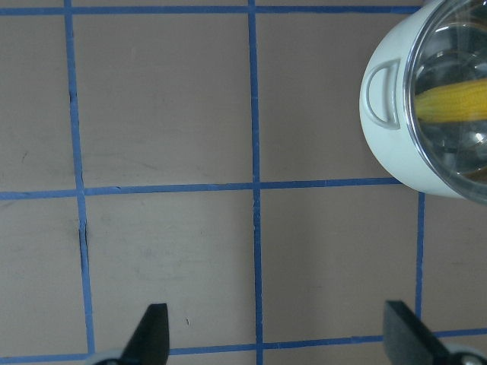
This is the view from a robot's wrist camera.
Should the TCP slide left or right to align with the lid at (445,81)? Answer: Right.
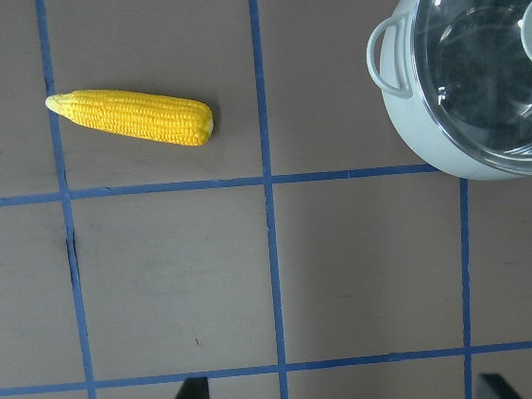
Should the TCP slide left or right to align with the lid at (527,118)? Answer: Right.
